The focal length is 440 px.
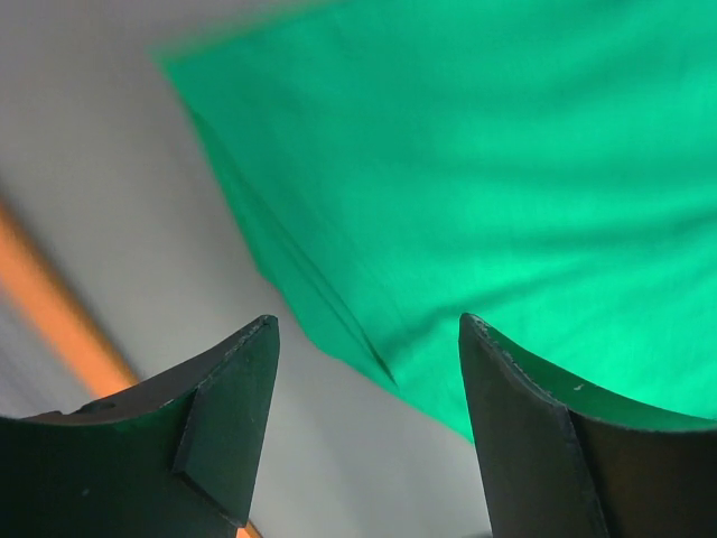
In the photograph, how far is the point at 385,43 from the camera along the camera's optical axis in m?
0.176

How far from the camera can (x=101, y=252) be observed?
0.710 feet

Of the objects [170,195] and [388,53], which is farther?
[170,195]

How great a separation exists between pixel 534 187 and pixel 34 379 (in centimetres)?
28.5

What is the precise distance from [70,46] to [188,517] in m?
0.191

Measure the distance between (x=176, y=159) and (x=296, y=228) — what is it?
0.062m

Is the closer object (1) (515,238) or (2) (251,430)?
(2) (251,430)

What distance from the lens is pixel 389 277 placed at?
22.0 cm

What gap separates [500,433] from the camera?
102mm

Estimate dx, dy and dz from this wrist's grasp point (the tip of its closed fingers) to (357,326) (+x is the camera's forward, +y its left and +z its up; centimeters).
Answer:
(8.1, 0.4, -1.1)

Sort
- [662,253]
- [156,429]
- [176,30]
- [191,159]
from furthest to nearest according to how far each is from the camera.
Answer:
[662,253], [191,159], [176,30], [156,429]

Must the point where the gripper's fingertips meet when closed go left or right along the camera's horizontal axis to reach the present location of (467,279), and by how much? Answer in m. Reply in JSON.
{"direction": "right", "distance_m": 0.052}

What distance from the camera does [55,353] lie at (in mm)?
231

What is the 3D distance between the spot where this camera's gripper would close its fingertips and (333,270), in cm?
7.2

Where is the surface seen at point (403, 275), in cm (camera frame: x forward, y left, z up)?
(22.0, -2.0, -0.3)

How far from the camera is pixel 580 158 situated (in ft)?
0.636

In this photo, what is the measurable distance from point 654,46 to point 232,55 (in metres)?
0.171

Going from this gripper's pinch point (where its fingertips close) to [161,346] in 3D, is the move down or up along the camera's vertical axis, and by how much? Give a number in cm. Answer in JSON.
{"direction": "down", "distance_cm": 2.3}

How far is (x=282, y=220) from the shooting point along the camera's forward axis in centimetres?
20.8

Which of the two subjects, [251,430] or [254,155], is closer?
[251,430]

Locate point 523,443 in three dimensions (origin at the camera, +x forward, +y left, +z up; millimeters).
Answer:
(86, -31, -34)

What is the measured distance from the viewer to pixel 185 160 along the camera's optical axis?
7.80 inches

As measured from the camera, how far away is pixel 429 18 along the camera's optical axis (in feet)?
0.564

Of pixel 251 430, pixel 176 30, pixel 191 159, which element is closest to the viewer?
pixel 251 430

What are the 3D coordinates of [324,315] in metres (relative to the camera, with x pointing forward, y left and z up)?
(0.228, 0.021, -0.024)

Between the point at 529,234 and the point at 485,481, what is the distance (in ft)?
0.427

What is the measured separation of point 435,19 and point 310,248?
0.112 meters
